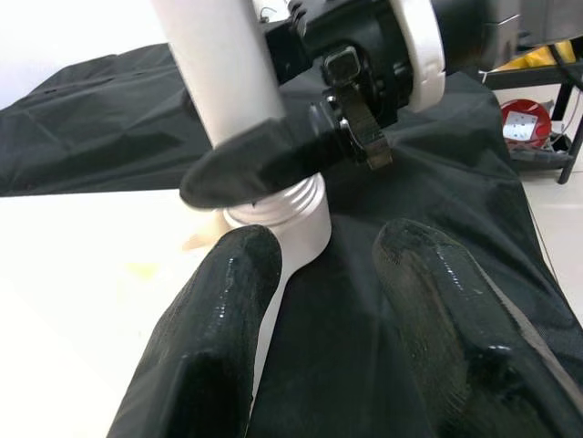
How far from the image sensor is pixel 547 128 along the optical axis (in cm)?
94.5

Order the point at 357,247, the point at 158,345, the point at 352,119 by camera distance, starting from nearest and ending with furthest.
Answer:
the point at 158,345 → the point at 352,119 → the point at 357,247

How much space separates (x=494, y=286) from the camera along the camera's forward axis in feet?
0.217

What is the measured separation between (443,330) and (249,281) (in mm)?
37

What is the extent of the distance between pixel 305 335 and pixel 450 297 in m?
0.144

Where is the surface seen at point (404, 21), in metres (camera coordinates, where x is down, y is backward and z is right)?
(-0.072, -0.132, 0.039)

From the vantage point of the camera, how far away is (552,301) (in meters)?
0.189

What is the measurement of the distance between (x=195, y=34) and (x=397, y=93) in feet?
0.288

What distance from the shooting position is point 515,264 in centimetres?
20.7

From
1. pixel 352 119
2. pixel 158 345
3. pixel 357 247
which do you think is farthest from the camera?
pixel 357 247

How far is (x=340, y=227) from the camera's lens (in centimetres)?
24.8

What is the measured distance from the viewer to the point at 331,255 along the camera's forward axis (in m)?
0.233

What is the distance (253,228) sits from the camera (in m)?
0.095

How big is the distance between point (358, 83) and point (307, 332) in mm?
126

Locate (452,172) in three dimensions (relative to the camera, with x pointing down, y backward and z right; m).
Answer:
(-0.035, -0.265, 0.113)

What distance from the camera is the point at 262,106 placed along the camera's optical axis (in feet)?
0.568

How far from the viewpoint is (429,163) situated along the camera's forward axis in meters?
0.276

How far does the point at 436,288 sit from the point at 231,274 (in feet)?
0.123

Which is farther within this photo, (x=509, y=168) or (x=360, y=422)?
(x=509, y=168)

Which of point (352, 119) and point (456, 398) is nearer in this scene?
point (456, 398)

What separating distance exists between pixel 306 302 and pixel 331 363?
0.128 feet

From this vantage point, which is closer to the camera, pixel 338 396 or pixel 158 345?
pixel 158 345

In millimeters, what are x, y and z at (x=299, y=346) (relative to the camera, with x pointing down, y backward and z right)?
(65, -192, 1)
